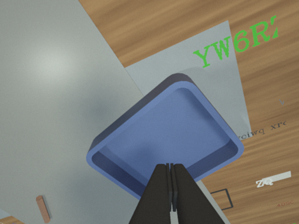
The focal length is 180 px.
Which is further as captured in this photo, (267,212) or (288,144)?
(267,212)

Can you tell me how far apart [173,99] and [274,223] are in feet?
0.85

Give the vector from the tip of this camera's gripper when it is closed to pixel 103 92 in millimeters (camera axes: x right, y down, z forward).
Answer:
(-55, -58, 43)

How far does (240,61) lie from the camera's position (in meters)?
0.15

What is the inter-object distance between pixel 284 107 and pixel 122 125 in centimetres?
15.5

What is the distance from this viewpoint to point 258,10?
131 millimetres

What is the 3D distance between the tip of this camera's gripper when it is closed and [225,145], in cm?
9.5

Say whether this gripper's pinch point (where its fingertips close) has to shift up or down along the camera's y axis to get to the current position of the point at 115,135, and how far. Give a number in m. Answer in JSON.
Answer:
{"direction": "up", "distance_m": 0.020}

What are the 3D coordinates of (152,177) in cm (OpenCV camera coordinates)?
(0.2, 3.8, 10.4)

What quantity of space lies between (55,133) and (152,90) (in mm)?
110

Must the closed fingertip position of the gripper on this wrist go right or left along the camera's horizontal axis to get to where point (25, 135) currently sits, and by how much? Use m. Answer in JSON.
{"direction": "left", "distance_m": 0.142}

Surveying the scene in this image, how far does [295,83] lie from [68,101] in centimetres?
20.8

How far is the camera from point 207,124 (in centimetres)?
17.4

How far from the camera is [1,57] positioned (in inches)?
5.72

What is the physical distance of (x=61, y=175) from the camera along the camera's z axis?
0.21 m

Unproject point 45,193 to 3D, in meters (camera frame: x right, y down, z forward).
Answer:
(-0.134, 0.105, 0.226)

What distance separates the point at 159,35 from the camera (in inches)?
5.45

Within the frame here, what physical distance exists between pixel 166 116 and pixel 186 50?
0.202ft

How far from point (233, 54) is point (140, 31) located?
0.258 feet

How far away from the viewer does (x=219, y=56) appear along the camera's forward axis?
14.6 centimetres

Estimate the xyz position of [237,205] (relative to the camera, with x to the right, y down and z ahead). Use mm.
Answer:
(120, 127, 240)

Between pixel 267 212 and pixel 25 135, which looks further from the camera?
pixel 267 212

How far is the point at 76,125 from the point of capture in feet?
0.58

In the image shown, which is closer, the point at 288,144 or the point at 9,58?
the point at 9,58

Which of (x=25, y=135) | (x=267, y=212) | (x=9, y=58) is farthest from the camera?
(x=267, y=212)

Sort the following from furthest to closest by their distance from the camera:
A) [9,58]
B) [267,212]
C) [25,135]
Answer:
[267,212]
[25,135]
[9,58]

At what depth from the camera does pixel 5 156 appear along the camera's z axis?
197mm
